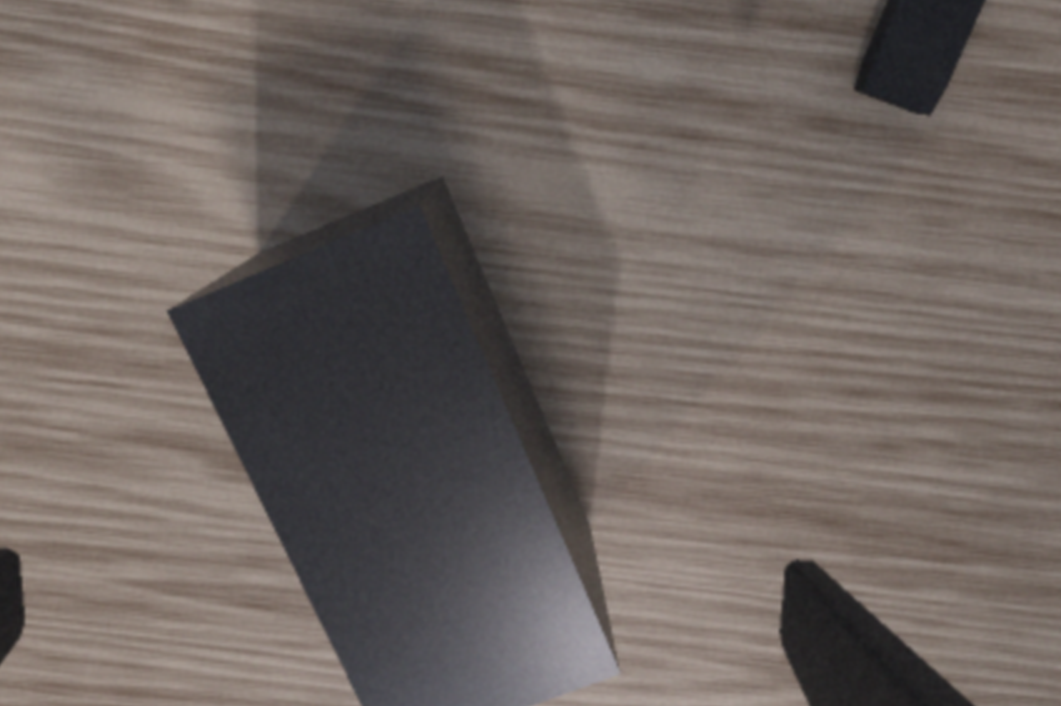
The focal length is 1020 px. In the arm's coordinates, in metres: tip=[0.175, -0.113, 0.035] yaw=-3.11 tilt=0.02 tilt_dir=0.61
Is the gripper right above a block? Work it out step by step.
Block: at (405, 467)
Where the gripper would land: (418, 521)
Error right in the picture ≈ -0.002 m
Error up in the picture ≈ 0.009 m
Picture right, in the arm's axes = (cos(yaw), sin(yaw)) = (cos(-3.11), sin(-3.11)) = (-1.000, -0.032)
Picture up, in the arm's axes = (-sin(yaw), cos(yaw)) = (0.032, -1.000)
Move = error right * picture right + error up * picture up = -0.002 * (-1.000, -0.032) + 0.009 * (0.032, -1.000) = (0.002, -0.009) m
Goal = tip + move = (0.175, -0.113) + (0.002, -0.009) = (0.177, -0.122) m
Distance to move = sqrt(0.002^2 + (-0.009)^2) = 0.009 m
Lined up (within 0.02 m)? 0.009 < 0.02, so yes
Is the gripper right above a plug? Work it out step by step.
Plug: at (929, 13)
Where the gripper would land: (418, 521)
Error right in the picture ≈ 0.095 m
Error up in the picture ≈ 0.085 m
Picture right, in the arm's axes = (cos(yaw), sin(yaw)) = (cos(-3.11), sin(-3.11)) = (-1.000, -0.032)
Picture up, in the arm's axes = (-sin(yaw), cos(yaw)) = (0.032, -1.000)
Move = error right * picture right + error up * picture up = 0.095 * (-1.000, -0.032) + 0.085 * (0.032, -1.000) = (-0.092, -0.088) m
Goal = tip + move = (0.175, -0.113) + (-0.092, -0.088) = (0.083, -0.201) m
Distance to move = sqrt((-0.092)^2 + (-0.088)^2) = 0.127 m
Lined up (within 0.02 m)? 0.127 >= 0.02, so no
